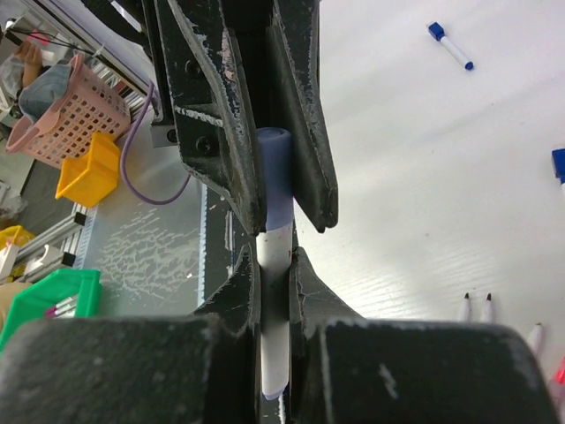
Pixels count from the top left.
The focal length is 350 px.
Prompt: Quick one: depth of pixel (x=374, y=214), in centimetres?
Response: Estimated at 40.4 cm.

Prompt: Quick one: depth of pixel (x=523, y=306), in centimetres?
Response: Estimated at 28.6 cm.

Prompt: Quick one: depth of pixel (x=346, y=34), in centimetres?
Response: Estimated at 59.0 cm.

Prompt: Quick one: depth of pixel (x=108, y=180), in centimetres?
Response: Estimated at 77.5 cm.

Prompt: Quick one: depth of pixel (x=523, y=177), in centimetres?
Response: Estimated at 33.3 cm.

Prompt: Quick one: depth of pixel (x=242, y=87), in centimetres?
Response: Estimated at 9.5 cm.

